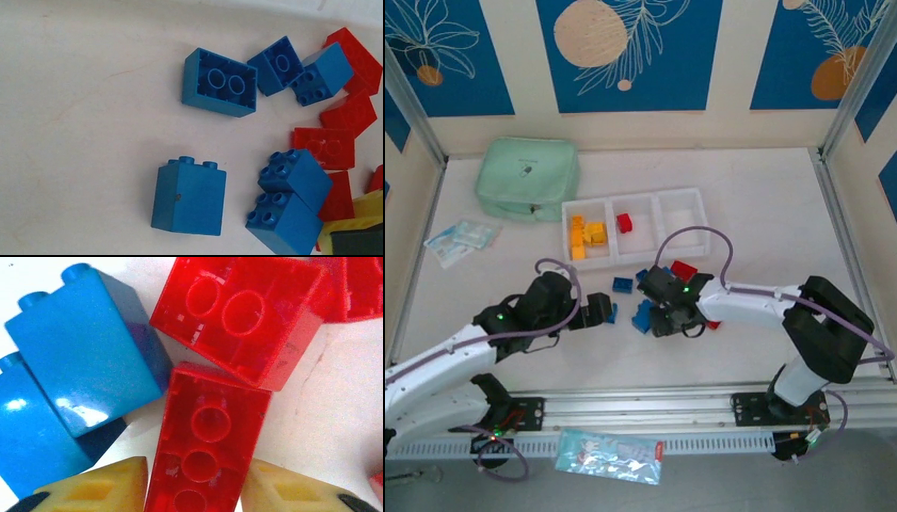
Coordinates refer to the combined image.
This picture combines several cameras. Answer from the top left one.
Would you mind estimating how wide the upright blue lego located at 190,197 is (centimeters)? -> 4.3 cm
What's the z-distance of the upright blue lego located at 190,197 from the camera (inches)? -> 6.5 in
